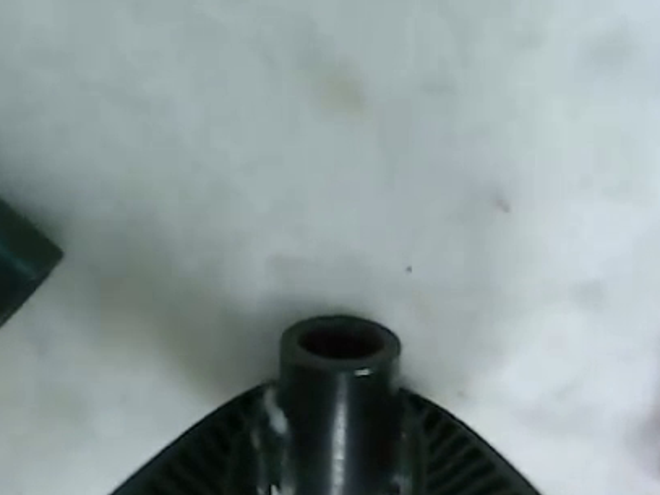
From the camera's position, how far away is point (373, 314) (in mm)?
109

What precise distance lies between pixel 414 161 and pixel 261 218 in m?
0.023

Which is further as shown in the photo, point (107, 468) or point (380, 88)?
point (107, 468)

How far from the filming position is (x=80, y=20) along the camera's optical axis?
98 millimetres

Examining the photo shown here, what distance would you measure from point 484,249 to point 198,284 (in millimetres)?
42

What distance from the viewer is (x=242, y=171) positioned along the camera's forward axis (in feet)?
0.339

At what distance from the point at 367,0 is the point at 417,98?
14 mm

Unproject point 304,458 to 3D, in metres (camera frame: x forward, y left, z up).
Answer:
(0.105, 0.004, -0.031)

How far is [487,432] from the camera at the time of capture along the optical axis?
4.50 inches

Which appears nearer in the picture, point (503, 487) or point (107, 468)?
point (503, 487)

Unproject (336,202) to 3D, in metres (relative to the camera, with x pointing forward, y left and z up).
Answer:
(0.104, -0.001, 0.006)

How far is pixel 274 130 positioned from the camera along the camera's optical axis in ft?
0.332

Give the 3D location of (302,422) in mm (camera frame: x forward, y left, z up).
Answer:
(103, 4, -25)

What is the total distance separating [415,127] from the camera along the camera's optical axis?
0.328ft

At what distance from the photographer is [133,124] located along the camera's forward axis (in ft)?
0.336

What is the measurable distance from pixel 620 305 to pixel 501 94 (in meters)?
0.036

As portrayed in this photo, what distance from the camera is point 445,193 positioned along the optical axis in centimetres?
10.2

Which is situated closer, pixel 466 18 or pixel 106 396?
pixel 466 18

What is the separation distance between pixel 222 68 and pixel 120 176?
0.83 inches

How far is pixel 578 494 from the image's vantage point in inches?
4.61

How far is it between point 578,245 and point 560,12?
0.031 m
